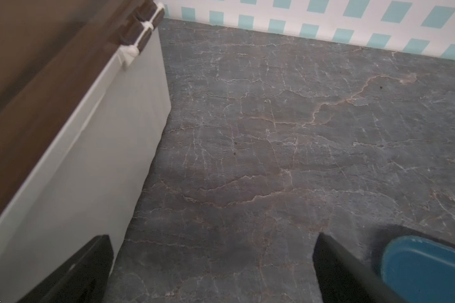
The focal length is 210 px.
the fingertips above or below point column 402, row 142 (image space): below
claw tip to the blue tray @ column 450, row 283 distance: 0.21 m
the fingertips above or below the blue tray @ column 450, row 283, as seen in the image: above
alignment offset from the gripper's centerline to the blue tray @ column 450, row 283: right by 0.19 m, down by 0.09 m
